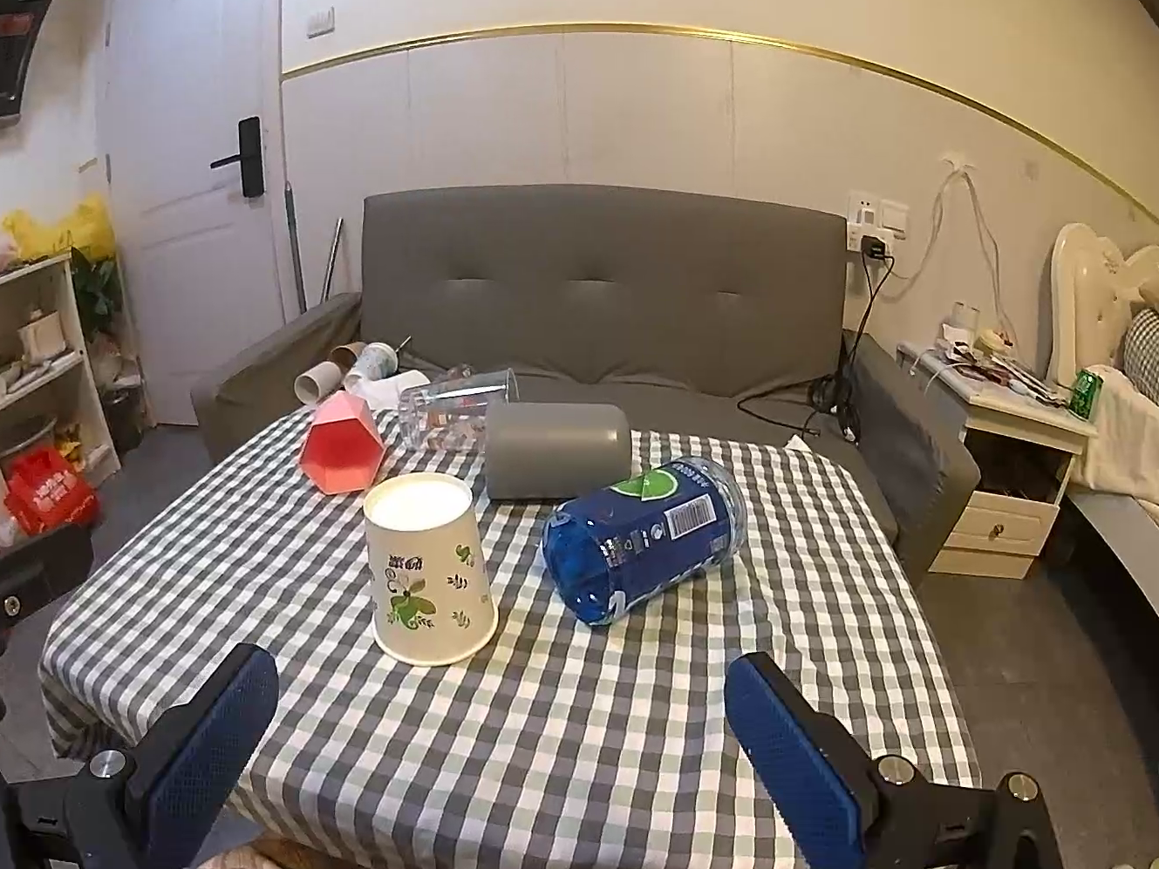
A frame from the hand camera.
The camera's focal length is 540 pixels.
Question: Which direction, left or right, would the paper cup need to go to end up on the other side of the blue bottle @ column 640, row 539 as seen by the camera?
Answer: Right.

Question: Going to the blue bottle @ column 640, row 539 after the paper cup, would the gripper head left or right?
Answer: Right.

